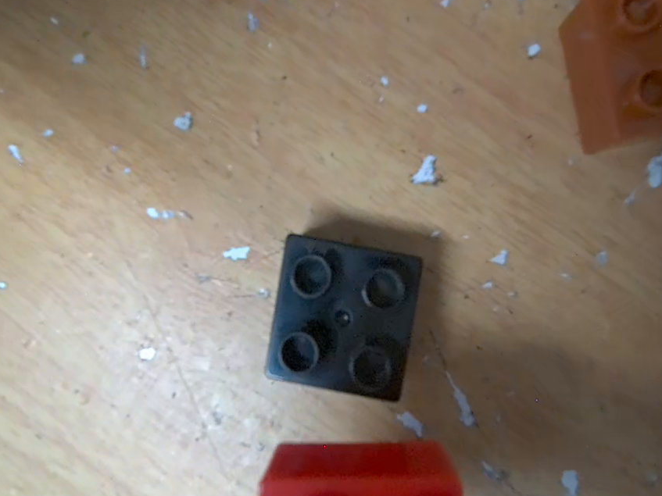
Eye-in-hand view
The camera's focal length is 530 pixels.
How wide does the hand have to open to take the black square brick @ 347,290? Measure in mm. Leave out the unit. 31
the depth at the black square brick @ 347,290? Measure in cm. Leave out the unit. 11.8
